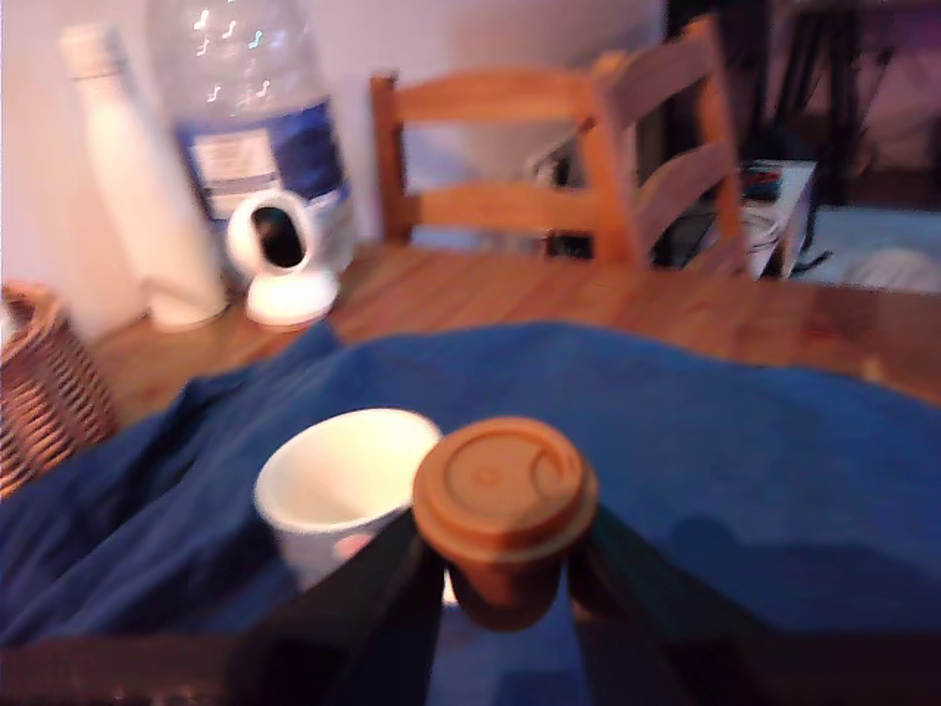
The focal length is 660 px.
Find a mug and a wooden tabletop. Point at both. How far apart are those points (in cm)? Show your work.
Mug: pixel (346, 484), depth ≈ 33.0 cm
Wooden tabletop: pixel (619, 302), depth ≈ 57.9 cm
Gap in the image plane ≈ 22.1 cm
Depth gap = 57.9 - 33.0 = 24.9 cm
Straight-line distance = √(gap in the image plane² + depth gap²) = √(22.1² + 24.9²) = 33.3 cm
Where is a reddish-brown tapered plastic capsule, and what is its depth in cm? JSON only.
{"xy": [506, 506], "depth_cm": 9.9}
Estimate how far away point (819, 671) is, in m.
0.054
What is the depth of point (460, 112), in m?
0.789
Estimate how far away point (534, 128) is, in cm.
135.3
